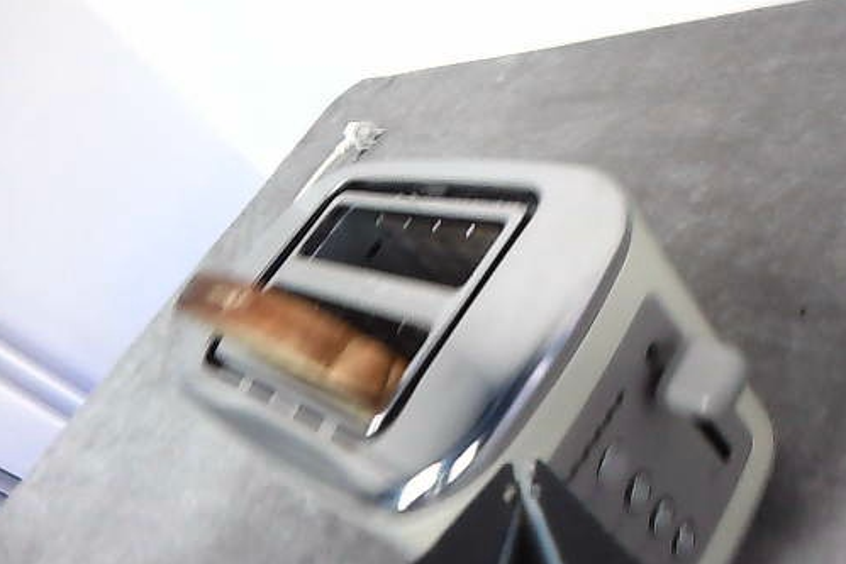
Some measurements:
open gripper how much for the button? Report lengths in cm.
Answer: 2.3 cm.
How far does the bread at x=299, y=346 sit from the button at x=709, y=378? Report lengths in cm.
Answer: 14.9 cm.
The bread — depth? Report lengths in cm.
Answer: 28.5 cm.
